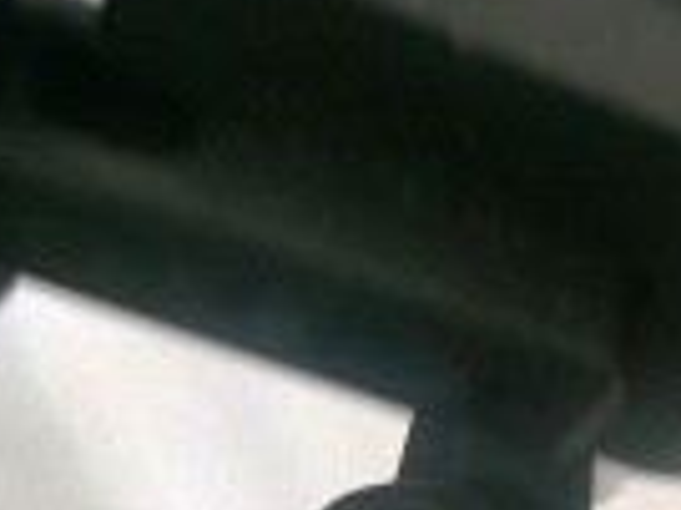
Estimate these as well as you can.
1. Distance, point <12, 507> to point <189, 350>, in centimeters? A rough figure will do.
4 centimeters
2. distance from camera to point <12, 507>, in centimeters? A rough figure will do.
22 centimeters
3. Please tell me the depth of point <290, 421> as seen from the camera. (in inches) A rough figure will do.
8 inches
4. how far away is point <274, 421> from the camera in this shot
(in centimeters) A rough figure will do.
21 centimeters
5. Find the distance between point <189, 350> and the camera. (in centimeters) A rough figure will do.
23 centimeters
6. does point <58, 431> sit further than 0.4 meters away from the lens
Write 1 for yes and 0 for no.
0
